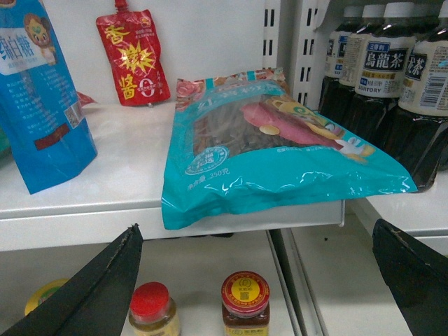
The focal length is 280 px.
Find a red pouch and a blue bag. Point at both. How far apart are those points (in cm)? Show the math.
Red pouch: at (134, 60), depth ≈ 48.1 cm
Blue bag: at (41, 105), depth ≈ 25.6 cm
Difference in the image plane ≈ 13.5 cm
Depth difference = 48.1 − 25.6 = 22.5 cm
Distance = √(difference in the image plane² + depth difference²) = √(13.5² + 22.5²) = 26.2 cm
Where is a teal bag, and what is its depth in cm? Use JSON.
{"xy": [265, 160], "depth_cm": 23.8}
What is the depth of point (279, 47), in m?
0.541
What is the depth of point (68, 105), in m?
0.299
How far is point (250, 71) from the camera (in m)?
0.526
